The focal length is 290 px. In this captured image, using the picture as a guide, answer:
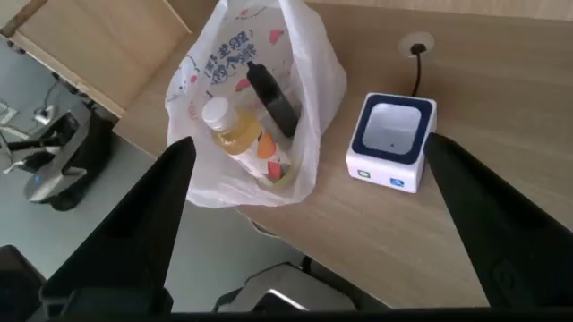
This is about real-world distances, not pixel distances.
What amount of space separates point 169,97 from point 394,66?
0.37 meters

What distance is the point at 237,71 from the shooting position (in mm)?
513

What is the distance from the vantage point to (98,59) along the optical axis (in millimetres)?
672

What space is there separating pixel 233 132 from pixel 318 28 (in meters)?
0.20

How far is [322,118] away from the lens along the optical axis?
462 mm

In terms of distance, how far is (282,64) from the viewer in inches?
21.96

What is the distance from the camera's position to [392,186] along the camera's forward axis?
394mm

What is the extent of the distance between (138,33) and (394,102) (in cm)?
64.3

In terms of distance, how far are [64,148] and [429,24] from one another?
183.5 cm

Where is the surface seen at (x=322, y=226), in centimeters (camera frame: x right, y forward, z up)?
(5.2, 41.6, -9.3)

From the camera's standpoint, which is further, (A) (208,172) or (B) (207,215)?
(B) (207,215)

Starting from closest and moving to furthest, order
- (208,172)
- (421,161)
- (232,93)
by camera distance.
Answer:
(421,161) → (208,172) → (232,93)

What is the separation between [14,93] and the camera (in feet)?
7.14

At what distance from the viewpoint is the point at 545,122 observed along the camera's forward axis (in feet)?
1.23

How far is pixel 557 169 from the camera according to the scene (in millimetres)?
345

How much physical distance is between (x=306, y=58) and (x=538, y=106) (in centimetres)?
31.5

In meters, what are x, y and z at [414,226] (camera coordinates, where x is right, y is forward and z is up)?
(0.165, 0.372, -0.084)

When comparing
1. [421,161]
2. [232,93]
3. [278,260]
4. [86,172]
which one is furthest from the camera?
[86,172]

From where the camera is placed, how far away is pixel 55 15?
58.8 cm

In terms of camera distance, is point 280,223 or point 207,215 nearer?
point 280,223

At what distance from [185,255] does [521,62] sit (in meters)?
1.32

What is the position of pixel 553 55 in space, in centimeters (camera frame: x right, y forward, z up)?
(37.7, 40.9, 14.9)

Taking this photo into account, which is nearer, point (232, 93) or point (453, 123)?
point (453, 123)
